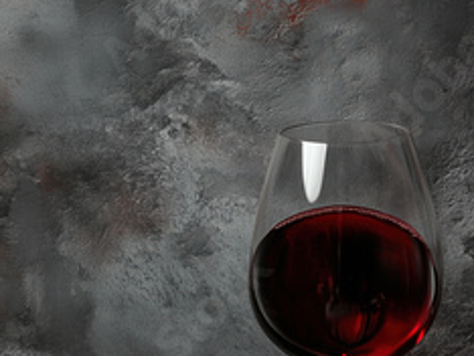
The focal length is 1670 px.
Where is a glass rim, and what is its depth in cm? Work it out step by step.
Location: (347, 130)
Opposite edges: (278, 132), (410, 132)
Size in pixels = 410 - 278 = 132 px
True size: about 6.1 cm
Distance = focal length * true size / size in pixels = 1670 * 6.1 / 132 = 77.2 cm
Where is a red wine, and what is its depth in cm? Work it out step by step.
Location: (343, 290)
Opposite edges: (252, 272), (436, 308)
Size in pixels = sqrt((436 - 252)^2 + (308 - 272)^2) = 187 px
True size: about 8.3 cm
Distance = focal length * true size / size in pixels = 1670 * 8.3 / 187 = 74.1 cm
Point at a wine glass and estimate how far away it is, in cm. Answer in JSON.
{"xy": [343, 296], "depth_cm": 72.4}
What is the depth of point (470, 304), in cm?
81.8
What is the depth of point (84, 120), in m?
0.845
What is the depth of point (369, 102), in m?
0.814
